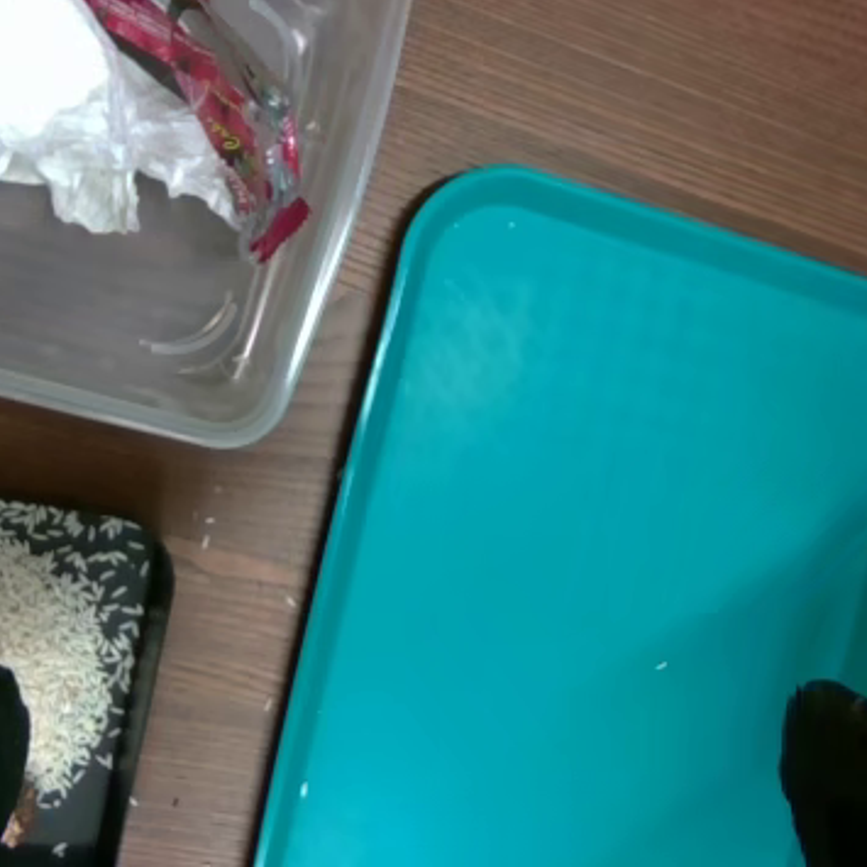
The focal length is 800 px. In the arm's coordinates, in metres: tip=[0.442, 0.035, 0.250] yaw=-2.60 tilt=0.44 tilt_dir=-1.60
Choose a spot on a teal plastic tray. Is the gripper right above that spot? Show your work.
Teal plastic tray: at (663, 404)
Spot straight below the gripper: (260, 453)
Offset right in the picture ≈ 0.190 m
Offset up in the picture ≈ 0.021 m
Picture right, in the arm's axes = (cos(yaw), sin(yaw)) = (cos(-2.60), sin(-2.60)) = (-0.857, -0.516)
Picture up, in the arm's axes = (-sin(yaw), cos(yaw)) = (0.516, -0.857)
Move = offset right · picture right + offset up · picture up = 0.190 · (-0.857, -0.516) + 0.021 · (0.516, -0.857) = (-0.152, -0.116) m
Target = tip + move = (0.442, 0.035) + (-0.152, -0.116) = (0.290, -0.081) m
Distance to move = √((-0.152)² + (-0.116)²) = 0.191 m
Lined up (within 0.02 m)? 0.191 ≥ 0.02, so no
